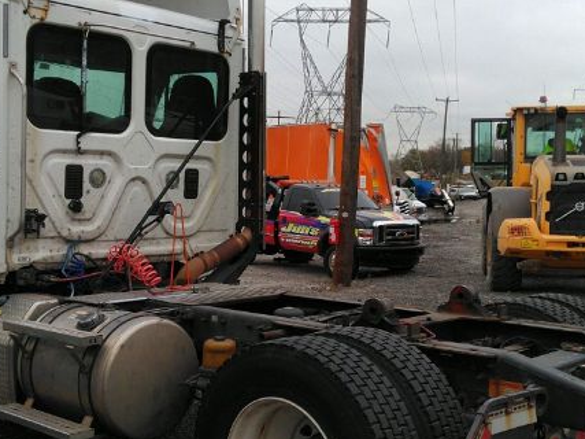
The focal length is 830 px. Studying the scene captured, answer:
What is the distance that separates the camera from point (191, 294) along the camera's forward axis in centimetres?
504

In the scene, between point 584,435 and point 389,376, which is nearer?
point 389,376

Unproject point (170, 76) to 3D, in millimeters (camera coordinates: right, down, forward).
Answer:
(-839, -984, 5699)

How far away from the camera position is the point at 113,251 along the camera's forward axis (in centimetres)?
530

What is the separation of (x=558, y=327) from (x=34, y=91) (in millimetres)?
3269

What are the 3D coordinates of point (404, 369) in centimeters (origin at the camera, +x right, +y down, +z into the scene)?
(43, 57, 316)

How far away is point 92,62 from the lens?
526 cm

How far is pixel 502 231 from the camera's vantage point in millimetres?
12348

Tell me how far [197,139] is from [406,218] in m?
10.5

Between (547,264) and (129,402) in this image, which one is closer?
(129,402)

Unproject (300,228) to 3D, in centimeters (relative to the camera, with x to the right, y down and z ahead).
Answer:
(16, 18, 1649)

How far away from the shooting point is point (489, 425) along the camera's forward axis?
2.79 metres

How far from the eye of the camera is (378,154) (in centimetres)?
2294

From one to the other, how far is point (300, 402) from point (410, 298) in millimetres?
9147

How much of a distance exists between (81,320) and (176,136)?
1.87 m

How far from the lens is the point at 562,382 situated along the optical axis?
312 centimetres

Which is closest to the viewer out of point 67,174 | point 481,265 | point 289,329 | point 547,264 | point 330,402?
point 330,402

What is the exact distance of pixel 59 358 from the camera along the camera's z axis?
170 inches

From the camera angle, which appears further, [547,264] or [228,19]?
[547,264]

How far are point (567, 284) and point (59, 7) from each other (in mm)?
11805

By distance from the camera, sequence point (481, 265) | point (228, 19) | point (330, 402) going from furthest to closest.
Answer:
point (481, 265), point (228, 19), point (330, 402)

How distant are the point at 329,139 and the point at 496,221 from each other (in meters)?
9.39

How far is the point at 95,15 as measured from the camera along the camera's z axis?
17.2ft
